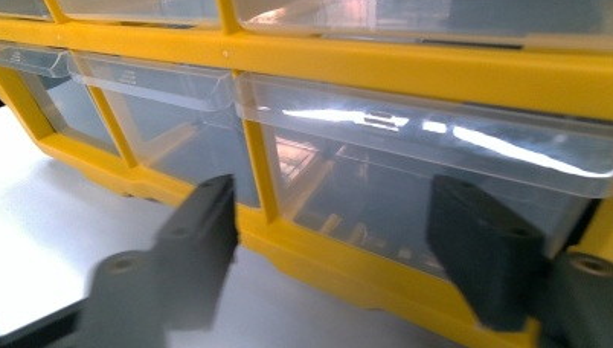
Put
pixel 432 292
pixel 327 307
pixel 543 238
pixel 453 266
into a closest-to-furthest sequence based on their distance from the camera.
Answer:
pixel 543 238 → pixel 453 266 → pixel 432 292 → pixel 327 307

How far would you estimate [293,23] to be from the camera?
109mm

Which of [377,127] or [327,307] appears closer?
[377,127]

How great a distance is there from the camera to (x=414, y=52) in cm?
8.6

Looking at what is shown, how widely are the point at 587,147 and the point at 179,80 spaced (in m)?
0.137

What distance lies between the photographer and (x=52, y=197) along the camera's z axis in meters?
0.250

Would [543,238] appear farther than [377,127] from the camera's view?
No

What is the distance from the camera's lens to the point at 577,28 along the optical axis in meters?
0.073

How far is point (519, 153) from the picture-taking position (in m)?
0.084

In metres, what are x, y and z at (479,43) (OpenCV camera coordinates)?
(0.043, -0.032, 0.083)

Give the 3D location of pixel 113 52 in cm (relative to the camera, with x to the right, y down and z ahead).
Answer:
(-9.2, -5.8, 15.6)

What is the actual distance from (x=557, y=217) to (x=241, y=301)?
137mm

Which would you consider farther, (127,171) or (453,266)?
(127,171)

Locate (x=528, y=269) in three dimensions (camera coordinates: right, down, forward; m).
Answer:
(0.046, 0.020, 0.069)

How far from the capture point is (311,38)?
4.06 inches

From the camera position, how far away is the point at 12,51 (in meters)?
0.212

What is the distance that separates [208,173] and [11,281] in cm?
13.2

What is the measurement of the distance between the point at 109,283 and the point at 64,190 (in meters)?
0.251

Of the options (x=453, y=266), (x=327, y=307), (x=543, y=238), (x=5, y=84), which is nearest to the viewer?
(x=543, y=238)

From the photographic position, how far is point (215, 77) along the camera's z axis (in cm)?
12.7

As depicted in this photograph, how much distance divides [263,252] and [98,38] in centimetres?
13.2

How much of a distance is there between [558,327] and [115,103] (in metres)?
0.224

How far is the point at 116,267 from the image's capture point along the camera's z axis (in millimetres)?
64
